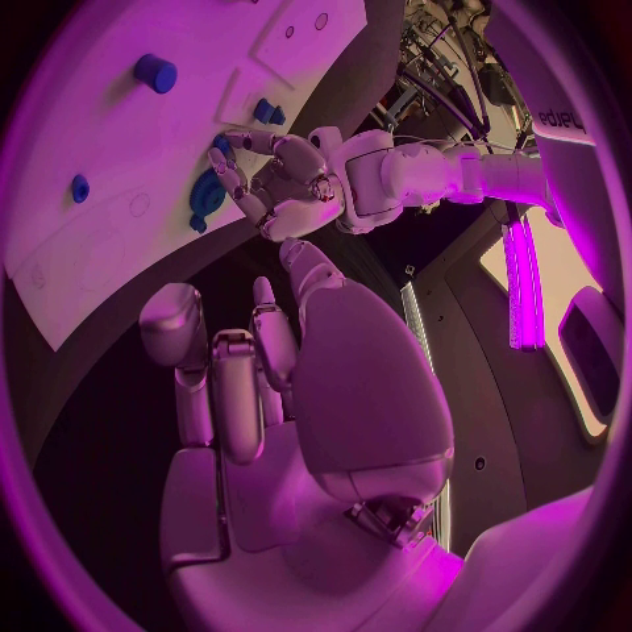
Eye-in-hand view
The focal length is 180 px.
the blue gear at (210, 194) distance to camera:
0.189 meters
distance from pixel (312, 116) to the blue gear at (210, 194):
0.254 meters
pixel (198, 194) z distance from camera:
0.179 meters
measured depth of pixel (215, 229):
0.294 meters
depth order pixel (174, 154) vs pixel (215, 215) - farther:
pixel (215, 215)
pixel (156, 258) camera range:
0.185 meters
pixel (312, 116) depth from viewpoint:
0.275 meters
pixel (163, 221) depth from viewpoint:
0.163 meters
